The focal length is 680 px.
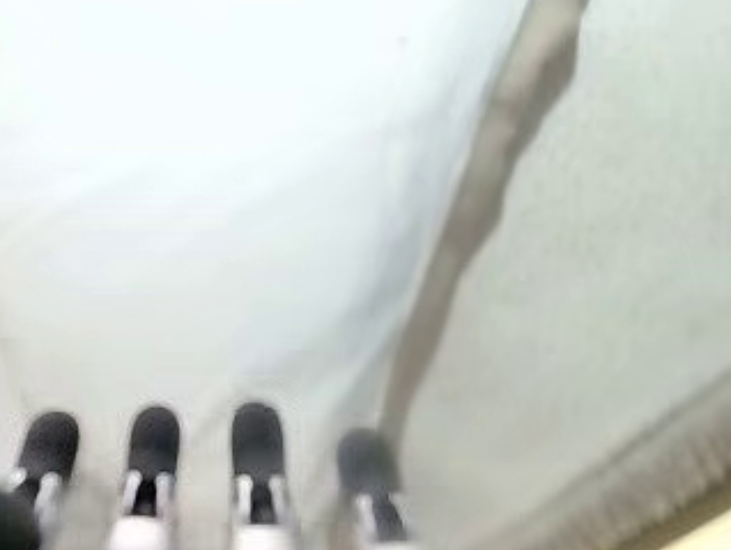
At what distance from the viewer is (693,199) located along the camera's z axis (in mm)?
463

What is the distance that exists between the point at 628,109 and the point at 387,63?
14.0 centimetres

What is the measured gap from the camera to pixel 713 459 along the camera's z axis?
1.523 feet

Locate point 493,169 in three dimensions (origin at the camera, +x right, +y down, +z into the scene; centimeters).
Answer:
(7.1, -6.0, 46.0)

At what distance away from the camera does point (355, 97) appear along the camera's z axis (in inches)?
18.45

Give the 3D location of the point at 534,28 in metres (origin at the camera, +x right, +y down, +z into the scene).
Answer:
(0.091, -0.140, 0.469)

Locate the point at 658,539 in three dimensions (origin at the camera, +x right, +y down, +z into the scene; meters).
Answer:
(0.190, 0.178, 0.505)

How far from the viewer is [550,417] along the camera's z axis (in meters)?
0.456

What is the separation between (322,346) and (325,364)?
1.1 cm

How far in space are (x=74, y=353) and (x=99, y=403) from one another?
4.5cm

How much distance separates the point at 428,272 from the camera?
435 mm

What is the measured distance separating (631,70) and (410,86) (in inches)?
4.89

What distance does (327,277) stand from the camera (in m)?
0.425

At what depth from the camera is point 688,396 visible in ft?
1.487

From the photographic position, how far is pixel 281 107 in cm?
49.1

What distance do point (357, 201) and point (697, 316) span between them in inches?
7.92

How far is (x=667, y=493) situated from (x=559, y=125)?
231 mm

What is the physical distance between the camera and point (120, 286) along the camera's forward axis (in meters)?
0.461
